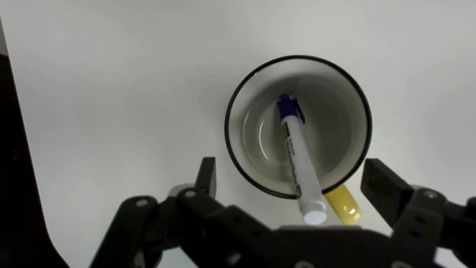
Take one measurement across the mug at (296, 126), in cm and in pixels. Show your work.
Physical span ≈ 9.9 cm
Opposite edges: (225, 141), (370, 111)
Span in pixels = √((370 − 225)² + (141 − 111)²) = 148 px
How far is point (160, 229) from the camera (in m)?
0.111
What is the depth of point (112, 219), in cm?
30.1
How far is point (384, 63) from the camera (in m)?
0.248
